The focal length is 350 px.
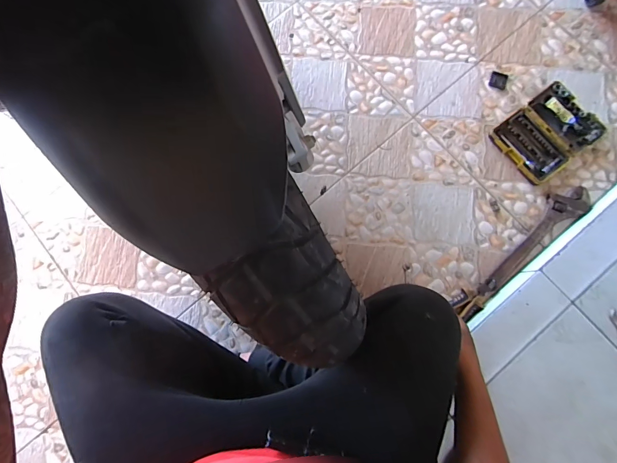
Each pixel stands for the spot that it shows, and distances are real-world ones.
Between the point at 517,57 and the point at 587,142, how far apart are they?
24.8 centimetres

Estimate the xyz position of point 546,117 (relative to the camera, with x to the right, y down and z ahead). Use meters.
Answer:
(0.514, -0.245, 0.747)

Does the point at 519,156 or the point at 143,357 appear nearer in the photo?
the point at 143,357

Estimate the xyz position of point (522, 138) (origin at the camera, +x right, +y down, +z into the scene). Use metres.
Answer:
(0.465, -0.202, 0.753)

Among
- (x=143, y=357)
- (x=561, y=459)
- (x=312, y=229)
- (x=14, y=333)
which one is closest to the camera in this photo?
(x=312, y=229)

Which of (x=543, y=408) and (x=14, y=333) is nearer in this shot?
(x=543, y=408)

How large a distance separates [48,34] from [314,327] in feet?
0.867

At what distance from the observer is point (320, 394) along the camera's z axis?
0.459 m

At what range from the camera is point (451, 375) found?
49.4cm

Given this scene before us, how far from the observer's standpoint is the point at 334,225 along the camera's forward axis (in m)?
0.745

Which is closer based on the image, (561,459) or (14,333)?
(561,459)

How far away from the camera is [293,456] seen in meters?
0.401

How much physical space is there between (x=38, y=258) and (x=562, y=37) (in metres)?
1.306

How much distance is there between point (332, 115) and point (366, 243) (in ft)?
0.991

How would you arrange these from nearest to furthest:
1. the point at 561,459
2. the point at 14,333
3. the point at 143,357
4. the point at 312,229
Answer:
1. the point at 312,229
2. the point at 143,357
3. the point at 561,459
4. the point at 14,333

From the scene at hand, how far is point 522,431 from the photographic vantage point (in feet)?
1.968

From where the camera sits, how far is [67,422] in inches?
18.13

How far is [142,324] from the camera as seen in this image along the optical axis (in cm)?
50.2

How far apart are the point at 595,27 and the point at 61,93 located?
109.9 cm

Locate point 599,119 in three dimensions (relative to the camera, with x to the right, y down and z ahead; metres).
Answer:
(0.659, -0.253, 0.787)

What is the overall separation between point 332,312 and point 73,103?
0.235m

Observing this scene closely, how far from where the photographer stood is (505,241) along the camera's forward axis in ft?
2.375

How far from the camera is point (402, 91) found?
2.602 ft
